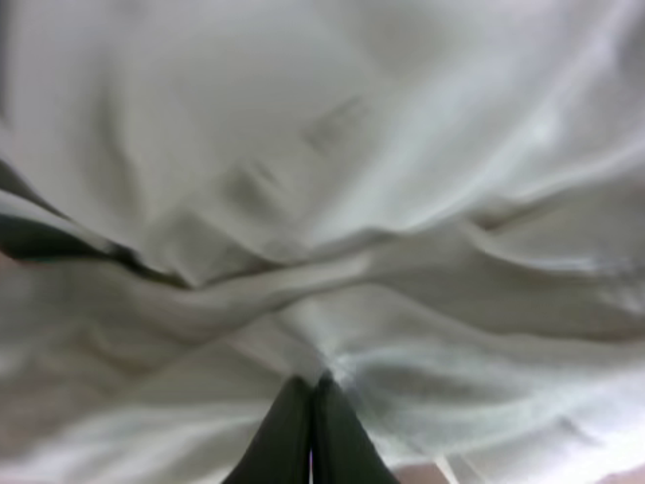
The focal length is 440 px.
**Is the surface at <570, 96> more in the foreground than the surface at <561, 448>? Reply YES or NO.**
YES.

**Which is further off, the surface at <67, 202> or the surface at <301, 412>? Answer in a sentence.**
For the surface at <67, 202> versus the surface at <301, 412>, the deeper object is the surface at <67, 202>.

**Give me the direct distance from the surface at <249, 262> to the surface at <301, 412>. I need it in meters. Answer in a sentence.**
The surface at <301, 412> lies at a distance from the surface at <249, 262> of about 0.070 metres.

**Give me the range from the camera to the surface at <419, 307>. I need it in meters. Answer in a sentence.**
The range from the camera to the surface at <419, 307> is 0.138 metres.

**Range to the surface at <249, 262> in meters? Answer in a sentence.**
From the viewpoint of this photo, the surface at <249, 262> is 0.139 metres away.

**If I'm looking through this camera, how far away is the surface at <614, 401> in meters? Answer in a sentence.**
Seen from the camera, the surface at <614, 401> lies at a depth of 0.144 metres.

